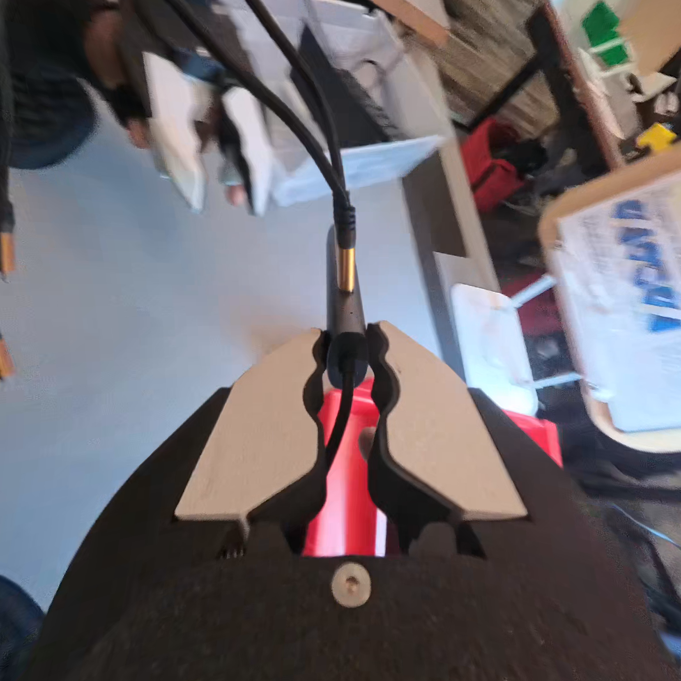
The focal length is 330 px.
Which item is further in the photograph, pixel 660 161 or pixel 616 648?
pixel 660 161

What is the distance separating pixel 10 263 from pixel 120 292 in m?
0.074

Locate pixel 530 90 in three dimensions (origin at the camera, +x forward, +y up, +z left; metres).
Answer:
(3.313, 2.466, -1.894)

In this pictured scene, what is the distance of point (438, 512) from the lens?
2.46 inches

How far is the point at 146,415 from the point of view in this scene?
0.294 meters

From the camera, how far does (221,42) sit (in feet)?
0.812

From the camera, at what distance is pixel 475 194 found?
1.968 m

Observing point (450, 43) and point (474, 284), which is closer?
point (474, 284)

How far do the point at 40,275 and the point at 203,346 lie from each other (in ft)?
0.452

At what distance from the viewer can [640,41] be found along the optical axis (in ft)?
4.849

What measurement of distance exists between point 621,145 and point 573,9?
4.069 metres

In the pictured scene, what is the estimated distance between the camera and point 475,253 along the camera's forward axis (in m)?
0.630

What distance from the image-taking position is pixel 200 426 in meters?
0.082

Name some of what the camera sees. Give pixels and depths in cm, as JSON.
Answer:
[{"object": "slim dark grey hub", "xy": [341, 299], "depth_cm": 13.2}]

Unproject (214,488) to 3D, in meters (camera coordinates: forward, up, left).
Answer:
(0.067, -0.030, 0.026)

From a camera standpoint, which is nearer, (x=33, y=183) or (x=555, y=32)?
(x=33, y=183)

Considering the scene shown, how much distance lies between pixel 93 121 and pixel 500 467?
1.499 feet

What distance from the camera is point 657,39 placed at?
140.6 cm
